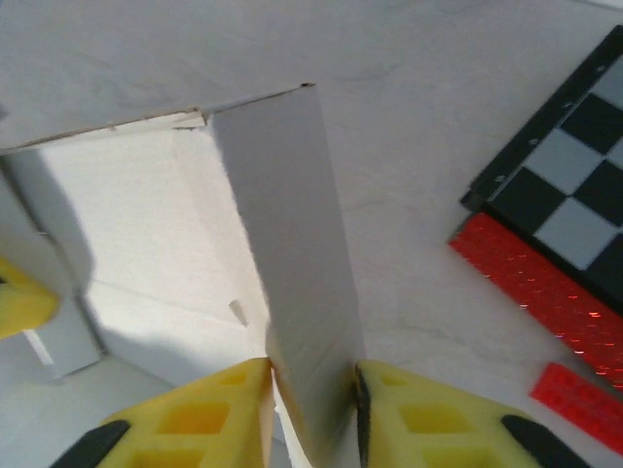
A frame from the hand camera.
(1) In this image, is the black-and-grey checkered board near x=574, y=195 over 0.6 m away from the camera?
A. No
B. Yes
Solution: A
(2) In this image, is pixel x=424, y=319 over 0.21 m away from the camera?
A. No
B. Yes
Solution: B
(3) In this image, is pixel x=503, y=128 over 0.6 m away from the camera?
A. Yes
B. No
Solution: B
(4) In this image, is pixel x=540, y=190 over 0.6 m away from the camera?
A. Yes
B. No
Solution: B
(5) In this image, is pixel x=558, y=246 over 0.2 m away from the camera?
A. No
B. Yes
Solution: B
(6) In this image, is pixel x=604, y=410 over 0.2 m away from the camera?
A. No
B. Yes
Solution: B
